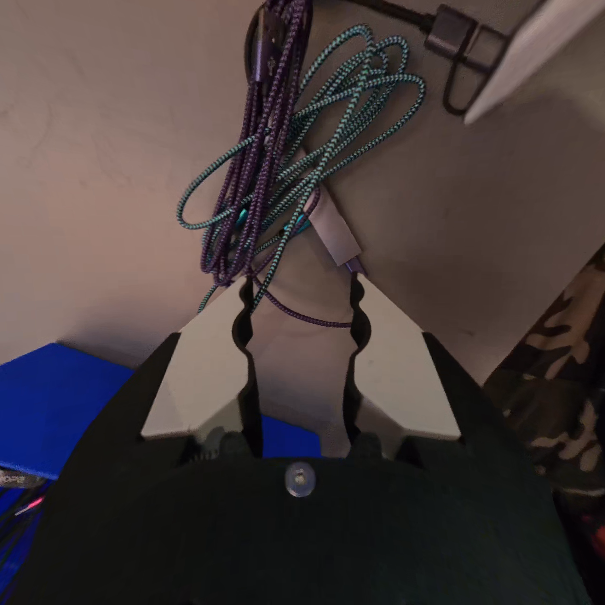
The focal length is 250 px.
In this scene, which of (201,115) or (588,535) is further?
(588,535)

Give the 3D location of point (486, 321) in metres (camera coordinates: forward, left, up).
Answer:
(0.208, -0.151, -0.015)

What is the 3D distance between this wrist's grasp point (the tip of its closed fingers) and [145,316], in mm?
152

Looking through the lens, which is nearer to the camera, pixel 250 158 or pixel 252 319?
pixel 250 158

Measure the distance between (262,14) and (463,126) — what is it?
128 mm

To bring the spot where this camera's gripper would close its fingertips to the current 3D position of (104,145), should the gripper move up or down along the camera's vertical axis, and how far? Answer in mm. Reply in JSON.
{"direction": "up", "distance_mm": 88}

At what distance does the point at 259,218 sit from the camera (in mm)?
154

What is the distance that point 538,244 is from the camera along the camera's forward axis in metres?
0.184

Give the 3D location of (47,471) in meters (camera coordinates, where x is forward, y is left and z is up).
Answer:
(0.141, 0.142, -0.094)

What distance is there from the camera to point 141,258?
19.7 centimetres

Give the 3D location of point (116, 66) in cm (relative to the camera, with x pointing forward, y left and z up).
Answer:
(15.2, 11.1, 14.2)

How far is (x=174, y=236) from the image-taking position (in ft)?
0.624

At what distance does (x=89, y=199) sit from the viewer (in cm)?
18.2

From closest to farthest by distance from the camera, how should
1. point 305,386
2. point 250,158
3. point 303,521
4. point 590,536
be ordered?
point 303,521 → point 250,158 → point 305,386 → point 590,536

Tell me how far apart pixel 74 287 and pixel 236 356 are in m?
0.211

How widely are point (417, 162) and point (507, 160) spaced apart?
57 millimetres

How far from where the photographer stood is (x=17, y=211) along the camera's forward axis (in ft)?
0.610

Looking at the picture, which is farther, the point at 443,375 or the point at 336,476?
the point at 443,375

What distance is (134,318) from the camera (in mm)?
218

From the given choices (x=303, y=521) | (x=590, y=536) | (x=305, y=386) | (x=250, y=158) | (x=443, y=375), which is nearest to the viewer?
(x=303, y=521)

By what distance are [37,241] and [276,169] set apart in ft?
0.643

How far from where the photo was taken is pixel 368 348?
0.084m

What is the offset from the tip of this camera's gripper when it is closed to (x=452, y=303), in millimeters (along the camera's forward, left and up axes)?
(52, -121, -16)

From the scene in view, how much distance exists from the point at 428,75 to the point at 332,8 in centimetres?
6.5

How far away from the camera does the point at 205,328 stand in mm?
93

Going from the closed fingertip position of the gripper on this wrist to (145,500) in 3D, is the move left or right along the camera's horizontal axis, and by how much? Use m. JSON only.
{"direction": "left", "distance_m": 0.029}

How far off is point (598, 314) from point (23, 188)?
0.476m
